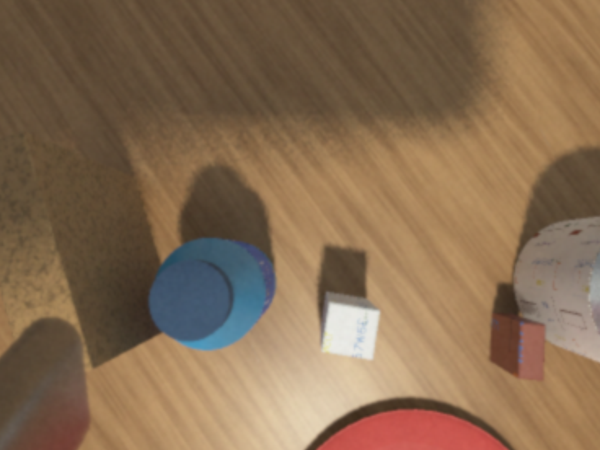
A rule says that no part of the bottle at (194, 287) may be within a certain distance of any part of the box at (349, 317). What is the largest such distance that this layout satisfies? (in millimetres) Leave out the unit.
29
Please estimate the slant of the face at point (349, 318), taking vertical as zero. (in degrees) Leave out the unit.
90
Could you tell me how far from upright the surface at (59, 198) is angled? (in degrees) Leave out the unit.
0
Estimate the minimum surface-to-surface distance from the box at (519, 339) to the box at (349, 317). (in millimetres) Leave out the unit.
73
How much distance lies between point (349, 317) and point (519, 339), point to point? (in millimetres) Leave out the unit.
91
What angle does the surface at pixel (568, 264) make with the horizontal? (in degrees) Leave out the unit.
90
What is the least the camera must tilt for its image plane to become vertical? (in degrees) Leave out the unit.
87
